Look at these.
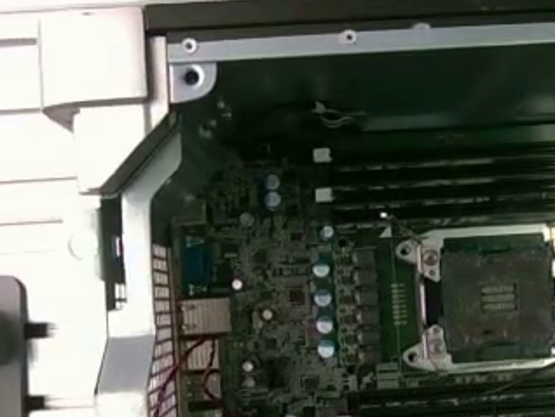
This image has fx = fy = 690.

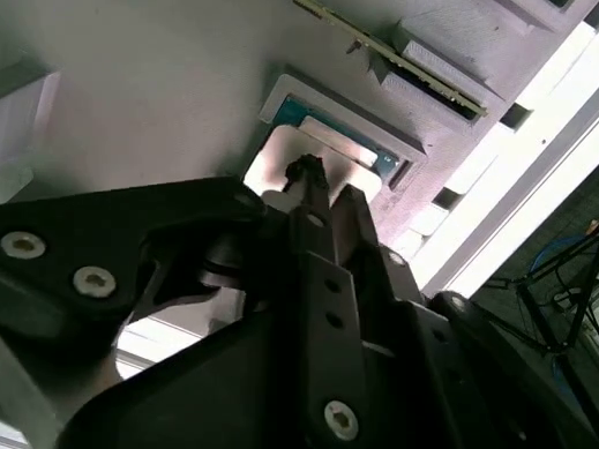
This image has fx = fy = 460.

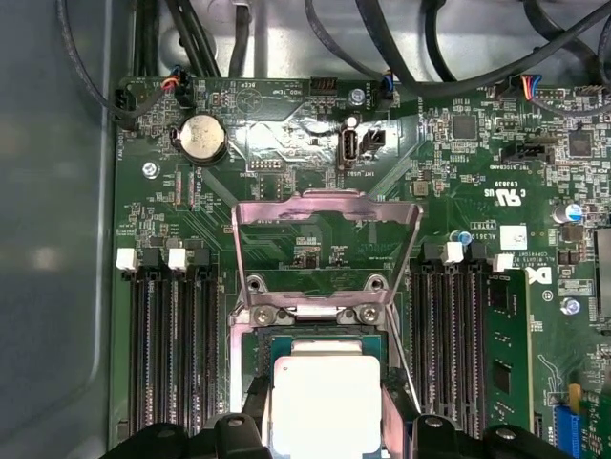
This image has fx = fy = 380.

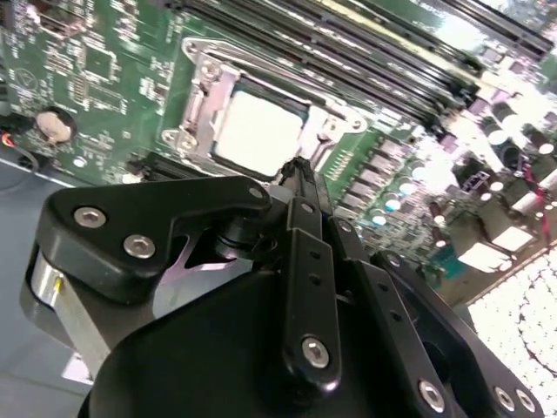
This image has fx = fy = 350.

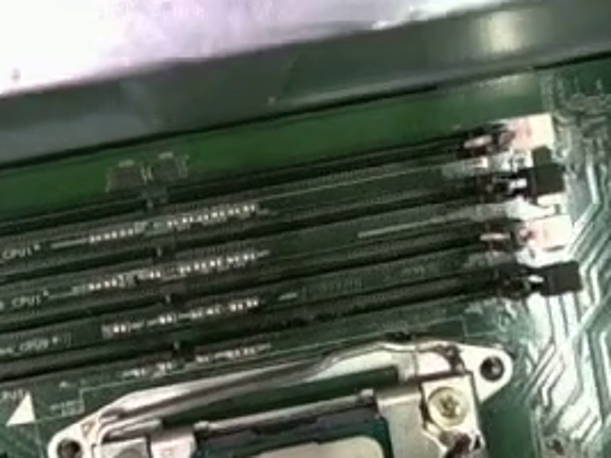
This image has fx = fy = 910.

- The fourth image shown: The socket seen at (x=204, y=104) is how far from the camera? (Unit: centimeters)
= 18.5
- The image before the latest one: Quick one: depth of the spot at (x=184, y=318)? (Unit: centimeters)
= 6.8
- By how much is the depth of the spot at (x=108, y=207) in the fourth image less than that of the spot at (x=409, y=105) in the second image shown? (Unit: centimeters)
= 8.0
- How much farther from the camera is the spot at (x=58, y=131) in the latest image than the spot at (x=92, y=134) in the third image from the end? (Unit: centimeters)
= 3.2
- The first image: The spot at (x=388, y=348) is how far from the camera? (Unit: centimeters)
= 35.3
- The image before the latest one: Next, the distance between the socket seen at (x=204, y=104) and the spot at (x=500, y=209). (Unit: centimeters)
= 17.8
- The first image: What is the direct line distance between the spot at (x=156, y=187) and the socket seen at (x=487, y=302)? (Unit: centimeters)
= 19.9
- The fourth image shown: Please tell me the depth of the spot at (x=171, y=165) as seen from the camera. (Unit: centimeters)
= 21.8
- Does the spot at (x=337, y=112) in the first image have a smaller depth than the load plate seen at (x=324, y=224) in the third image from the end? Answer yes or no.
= No.
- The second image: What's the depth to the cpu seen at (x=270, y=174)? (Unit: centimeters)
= 16.0
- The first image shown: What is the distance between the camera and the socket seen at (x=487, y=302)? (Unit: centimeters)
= 35.2
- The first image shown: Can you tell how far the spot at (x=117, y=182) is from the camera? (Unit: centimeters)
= 22.9
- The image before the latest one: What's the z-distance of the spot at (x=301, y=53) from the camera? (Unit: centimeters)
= 16.6
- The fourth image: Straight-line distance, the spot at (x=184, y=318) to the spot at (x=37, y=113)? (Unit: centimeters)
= 20.5
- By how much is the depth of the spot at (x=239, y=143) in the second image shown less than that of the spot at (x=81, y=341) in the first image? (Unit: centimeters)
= 21.2
